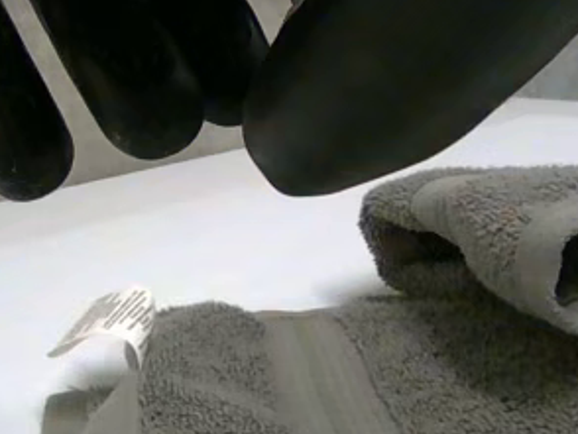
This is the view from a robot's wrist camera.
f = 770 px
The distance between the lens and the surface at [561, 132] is 74 cm.
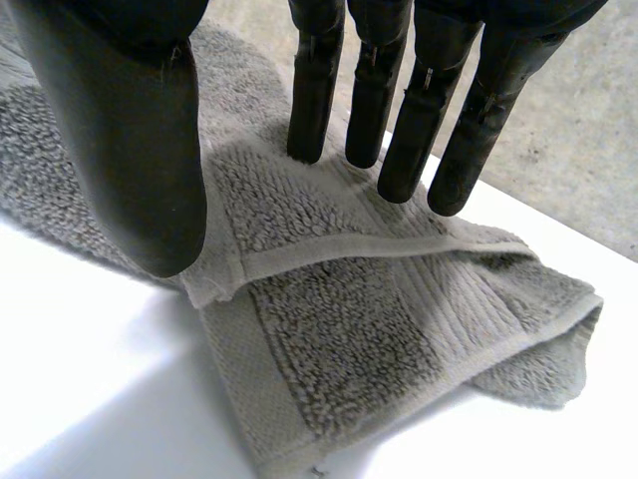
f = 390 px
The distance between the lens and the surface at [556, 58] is 57 cm.
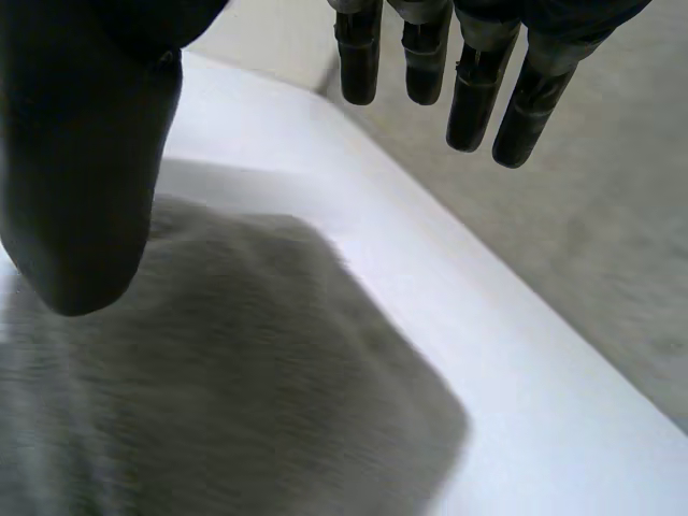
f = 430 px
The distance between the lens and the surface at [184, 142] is 43 cm.
